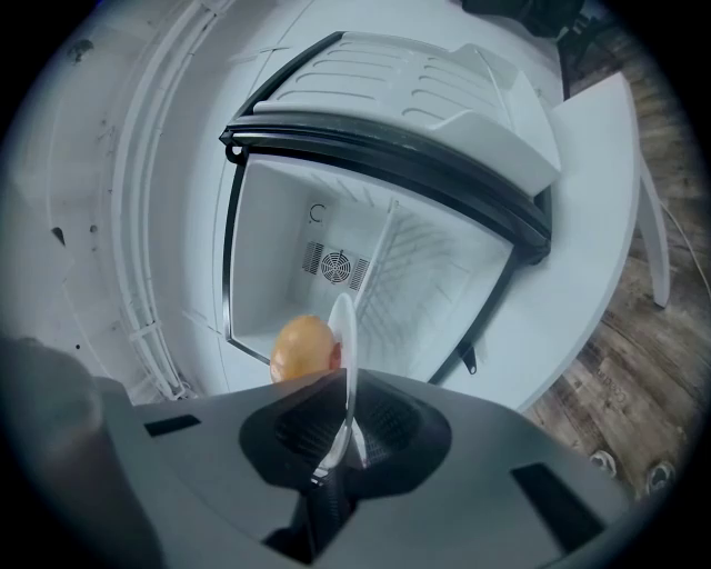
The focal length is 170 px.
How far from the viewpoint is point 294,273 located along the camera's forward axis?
37.6 cm

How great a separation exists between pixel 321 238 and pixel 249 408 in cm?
32.2

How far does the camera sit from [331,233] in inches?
13.10

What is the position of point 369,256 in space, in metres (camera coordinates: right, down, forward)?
(0.026, -0.052, 0.334)

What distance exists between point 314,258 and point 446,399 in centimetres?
33.6

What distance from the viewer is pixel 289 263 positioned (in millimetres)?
366

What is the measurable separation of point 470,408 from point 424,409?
2.0cm

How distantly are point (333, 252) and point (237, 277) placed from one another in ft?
0.62

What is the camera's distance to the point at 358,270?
13.65 inches

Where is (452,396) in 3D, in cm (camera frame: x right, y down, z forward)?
(4.6, 5.4, 6.4)

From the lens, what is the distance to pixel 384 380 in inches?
3.45

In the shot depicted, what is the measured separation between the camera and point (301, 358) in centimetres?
13.9

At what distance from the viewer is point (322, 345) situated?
0.14m

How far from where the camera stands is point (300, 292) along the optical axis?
15.31 inches

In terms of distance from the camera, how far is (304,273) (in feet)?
1.22

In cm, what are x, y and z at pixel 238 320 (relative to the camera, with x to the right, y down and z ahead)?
(-23.8, 7.8, 29.5)

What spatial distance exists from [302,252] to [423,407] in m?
0.35
